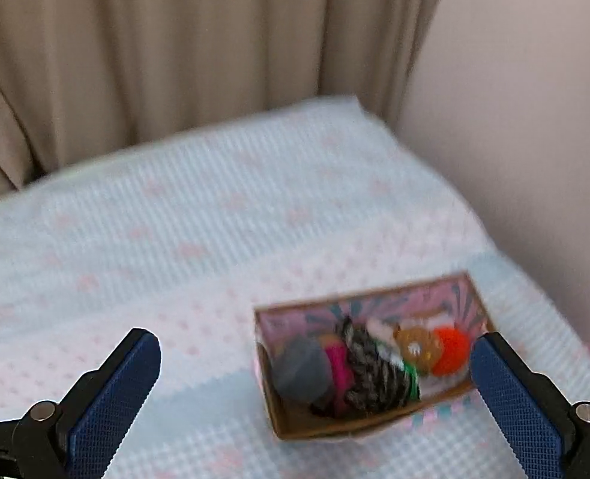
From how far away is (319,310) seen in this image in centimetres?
48.6

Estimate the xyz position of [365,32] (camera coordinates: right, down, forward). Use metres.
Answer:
(0.183, -0.557, 0.873)

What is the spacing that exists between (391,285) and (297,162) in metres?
0.327

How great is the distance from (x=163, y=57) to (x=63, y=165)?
13.66 inches

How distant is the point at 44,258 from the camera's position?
0.593m

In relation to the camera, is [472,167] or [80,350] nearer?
[80,350]

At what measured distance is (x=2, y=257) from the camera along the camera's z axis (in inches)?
22.96

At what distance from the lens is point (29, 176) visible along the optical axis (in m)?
0.739

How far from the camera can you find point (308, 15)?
770mm

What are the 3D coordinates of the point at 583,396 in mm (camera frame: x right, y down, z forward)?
(493, 279, 453)

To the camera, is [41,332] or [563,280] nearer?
[41,332]

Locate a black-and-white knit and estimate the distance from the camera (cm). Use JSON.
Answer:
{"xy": [377, 368], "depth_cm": 43.8}

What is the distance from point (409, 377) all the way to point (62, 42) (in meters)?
0.833

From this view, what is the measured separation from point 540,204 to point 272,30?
0.733 m

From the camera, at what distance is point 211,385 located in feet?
1.614

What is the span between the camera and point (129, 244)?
633 mm

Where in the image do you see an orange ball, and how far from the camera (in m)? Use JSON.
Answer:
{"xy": [450, 350], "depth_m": 0.467}

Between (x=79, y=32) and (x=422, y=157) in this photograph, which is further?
(x=422, y=157)

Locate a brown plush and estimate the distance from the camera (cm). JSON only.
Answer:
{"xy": [416, 344], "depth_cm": 46.1}

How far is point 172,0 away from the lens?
628mm

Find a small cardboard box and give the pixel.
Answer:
[284, 416]
